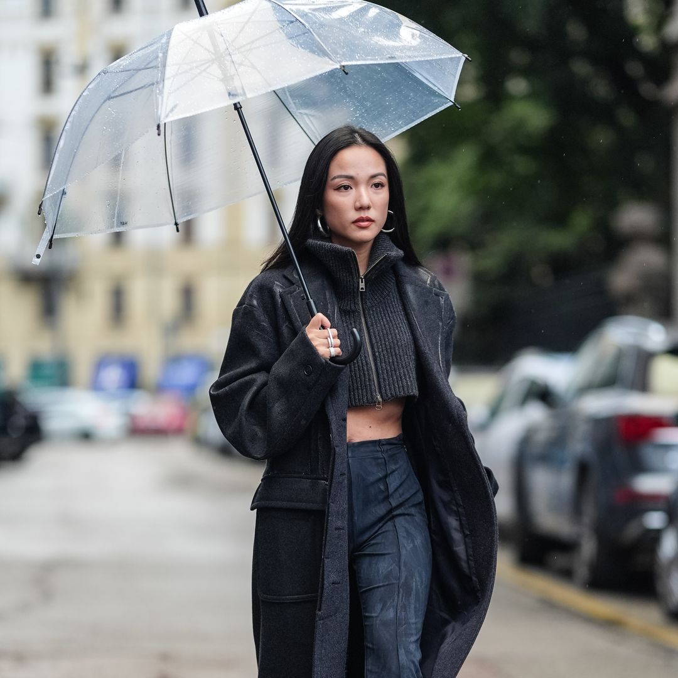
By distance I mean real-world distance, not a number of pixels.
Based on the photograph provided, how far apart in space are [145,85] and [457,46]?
1035 centimetres

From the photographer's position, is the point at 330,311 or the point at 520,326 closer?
the point at 330,311

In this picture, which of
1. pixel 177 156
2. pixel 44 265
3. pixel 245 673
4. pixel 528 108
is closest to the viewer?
pixel 177 156

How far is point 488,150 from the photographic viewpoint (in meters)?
20.2

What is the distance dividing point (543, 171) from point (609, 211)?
113 cm

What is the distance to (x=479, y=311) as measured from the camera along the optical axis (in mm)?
45406

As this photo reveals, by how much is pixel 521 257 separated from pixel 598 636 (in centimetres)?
3551

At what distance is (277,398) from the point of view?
12.7ft

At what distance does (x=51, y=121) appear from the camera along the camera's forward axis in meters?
41.6

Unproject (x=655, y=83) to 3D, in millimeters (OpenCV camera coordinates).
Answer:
(3413, -2763, 18016)

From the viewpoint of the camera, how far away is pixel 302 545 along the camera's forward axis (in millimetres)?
3922

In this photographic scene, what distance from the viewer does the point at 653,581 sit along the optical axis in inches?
448

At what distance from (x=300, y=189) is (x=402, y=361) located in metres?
0.52

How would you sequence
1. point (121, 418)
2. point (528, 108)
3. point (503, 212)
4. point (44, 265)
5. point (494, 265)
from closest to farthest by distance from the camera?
point (528, 108), point (503, 212), point (494, 265), point (121, 418), point (44, 265)

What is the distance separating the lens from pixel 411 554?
13.1ft

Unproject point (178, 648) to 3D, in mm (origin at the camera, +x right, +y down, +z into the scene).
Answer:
(-780, 1506, 8109)

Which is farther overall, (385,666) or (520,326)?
(520,326)

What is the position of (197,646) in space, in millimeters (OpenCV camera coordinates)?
(-696, 1511, 8203)

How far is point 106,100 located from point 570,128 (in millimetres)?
13460

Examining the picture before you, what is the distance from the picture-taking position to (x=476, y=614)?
4.04m

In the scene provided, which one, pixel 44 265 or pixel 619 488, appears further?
pixel 44 265

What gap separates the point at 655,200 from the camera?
19203 mm

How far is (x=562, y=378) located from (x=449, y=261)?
17.7 ft
